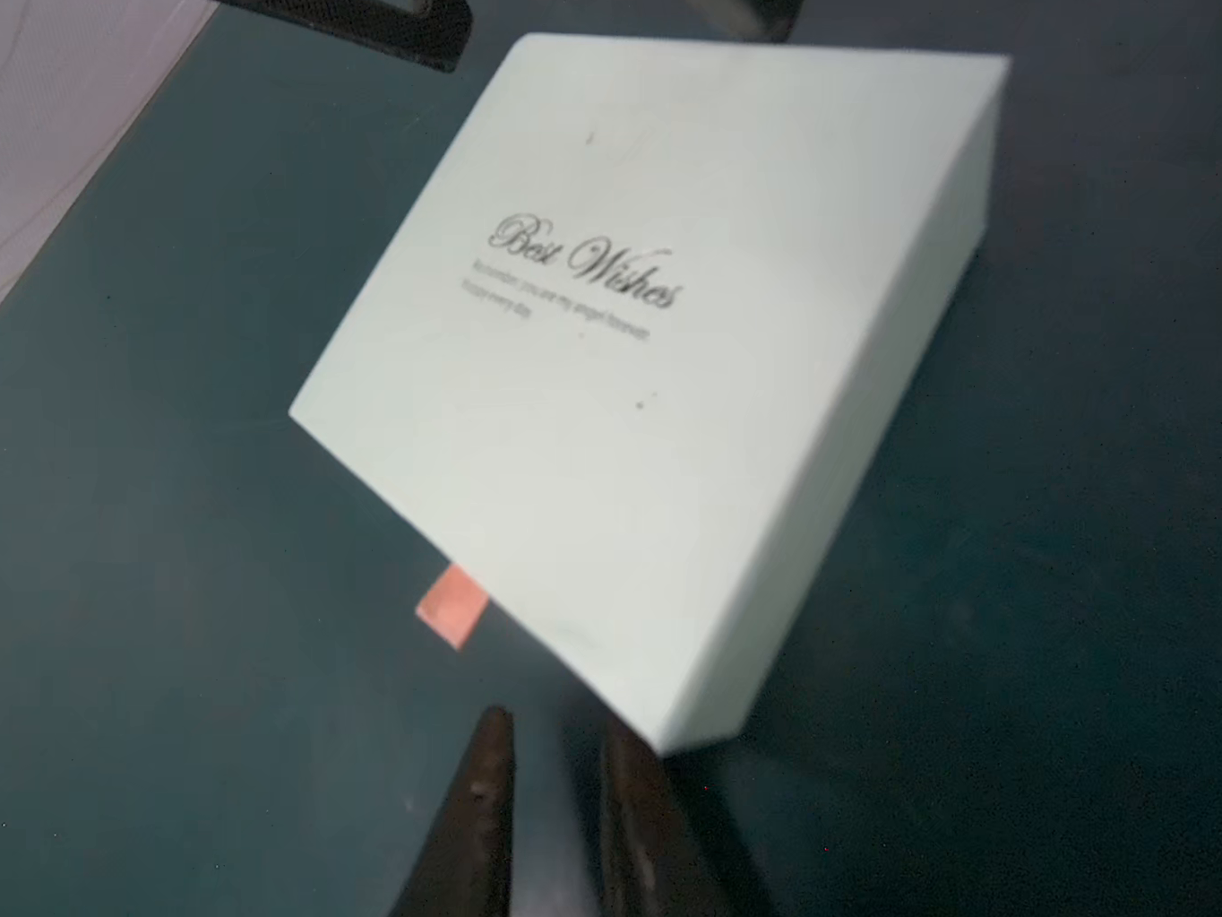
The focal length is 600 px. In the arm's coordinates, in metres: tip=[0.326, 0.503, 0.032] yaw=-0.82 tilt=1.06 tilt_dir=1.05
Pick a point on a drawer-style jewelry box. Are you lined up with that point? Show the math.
Drawer-style jewelry box: pixel (646, 357)
Spot straight below the gripper: (601, 757)
Gap right in the image ≈ 0.024 m
Gap up in the image ≈ 0.050 m
Image right, in the arm's axes = (cos(yaw), sin(yaw)) = (cos(-0.82), sin(-0.82)) = (0.682, -0.731)
Image up, in the arm's axes = (-sin(yaw), cos(yaw)) = (0.731, 0.682)
Move = gap right × image right + gap up × image up = 0.024 × (0.682, -0.731) + 0.050 × (0.731, 0.682) = (0.053, 0.017) m
New position = tip + move = (0.326, 0.503) + (0.053, 0.017) = (0.379, 0.520) m
Distance to move = √(0.053² + 0.017²) = 0.056 m
Lined up (within 0.02 m)? 0.056 ≥ 0.02, so no
